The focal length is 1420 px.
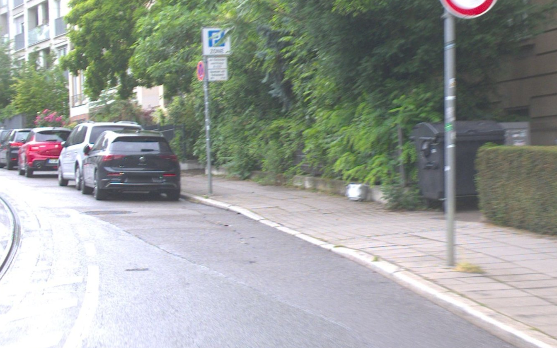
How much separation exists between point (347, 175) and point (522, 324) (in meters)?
14.6

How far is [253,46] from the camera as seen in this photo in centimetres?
2734

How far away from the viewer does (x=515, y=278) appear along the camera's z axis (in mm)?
13692

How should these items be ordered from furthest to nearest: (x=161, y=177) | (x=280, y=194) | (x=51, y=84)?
(x=51, y=84)
(x=280, y=194)
(x=161, y=177)

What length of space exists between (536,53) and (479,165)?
4.52 meters

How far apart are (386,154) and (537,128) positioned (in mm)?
4331

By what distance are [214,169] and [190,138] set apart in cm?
422

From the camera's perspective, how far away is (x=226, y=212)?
27.2 metres

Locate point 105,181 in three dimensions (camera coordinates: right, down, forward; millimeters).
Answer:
(-3662, 154, 30110)

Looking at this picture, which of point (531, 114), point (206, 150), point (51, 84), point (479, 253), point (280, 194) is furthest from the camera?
point (51, 84)

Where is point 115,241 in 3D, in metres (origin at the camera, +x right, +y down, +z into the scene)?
(-2.42, 0.99, 21.11)

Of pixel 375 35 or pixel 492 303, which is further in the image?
pixel 375 35

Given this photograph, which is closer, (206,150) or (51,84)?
(206,150)

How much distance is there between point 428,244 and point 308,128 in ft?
42.1

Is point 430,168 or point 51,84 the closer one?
point 430,168

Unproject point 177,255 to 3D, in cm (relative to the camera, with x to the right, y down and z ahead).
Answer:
(-134, 107, 1887)

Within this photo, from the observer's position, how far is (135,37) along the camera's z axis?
43.7 metres

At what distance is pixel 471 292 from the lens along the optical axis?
42.2 feet

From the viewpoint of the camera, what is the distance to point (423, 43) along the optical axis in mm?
24093

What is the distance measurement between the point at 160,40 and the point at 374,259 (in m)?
21.9

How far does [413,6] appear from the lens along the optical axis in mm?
23252

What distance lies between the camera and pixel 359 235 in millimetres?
21190

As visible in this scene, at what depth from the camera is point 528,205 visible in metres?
17.2
